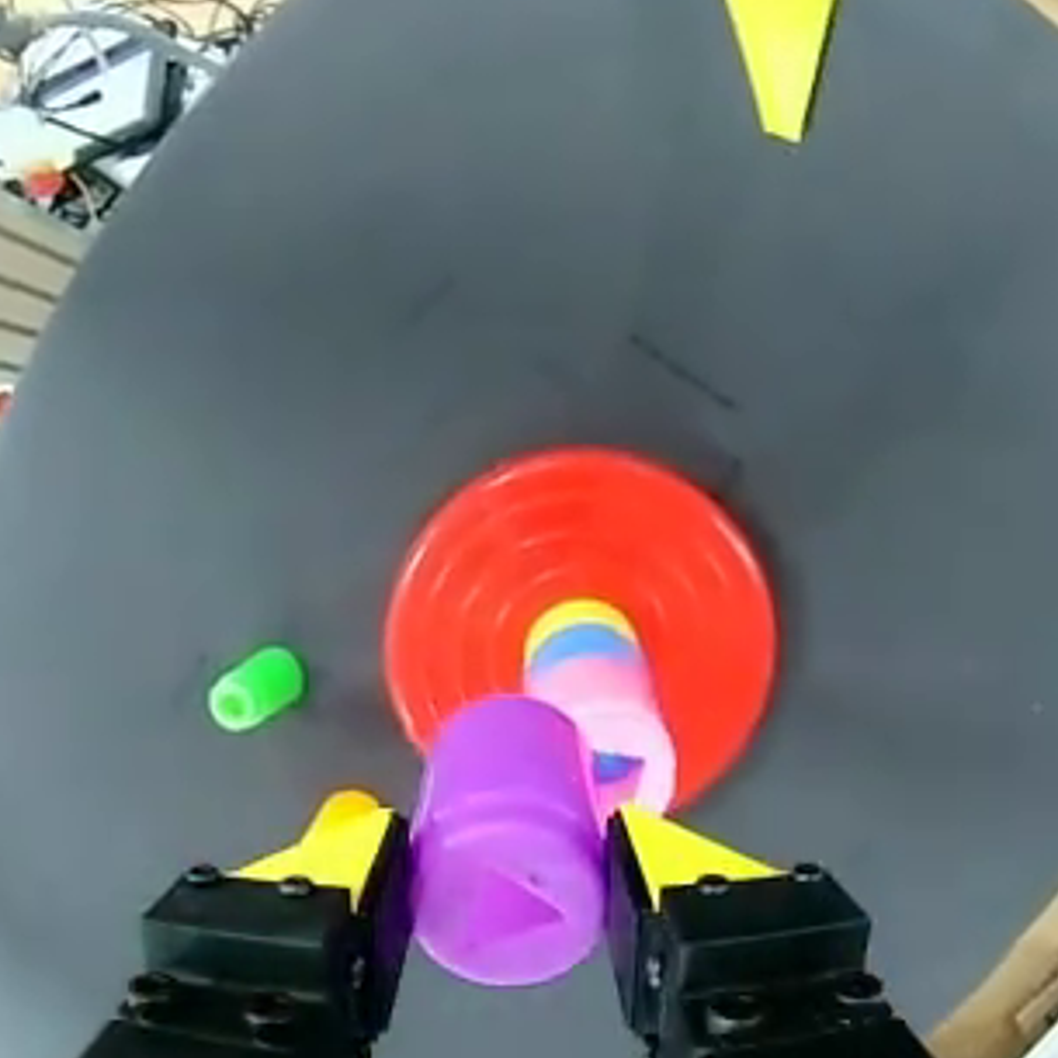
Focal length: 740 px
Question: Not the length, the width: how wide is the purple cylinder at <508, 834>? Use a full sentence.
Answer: Width-wise, the purple cylinder at <508, 834> comes in at 1.1 in.

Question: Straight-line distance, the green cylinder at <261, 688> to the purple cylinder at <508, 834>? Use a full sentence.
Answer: The real-world distance between the green cylinder at <261, 688> and the purple cylinder at <508, 834> is approximately 8.9 in.

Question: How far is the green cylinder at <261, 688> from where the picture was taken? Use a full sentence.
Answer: From the viewpoint of this photo, the green cylinder at <261, 688> is 11.7 in away.

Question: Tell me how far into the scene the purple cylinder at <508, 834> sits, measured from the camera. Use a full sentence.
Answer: The purple cylinder at <508, 834> appears at a camera distance of 3.9 in.

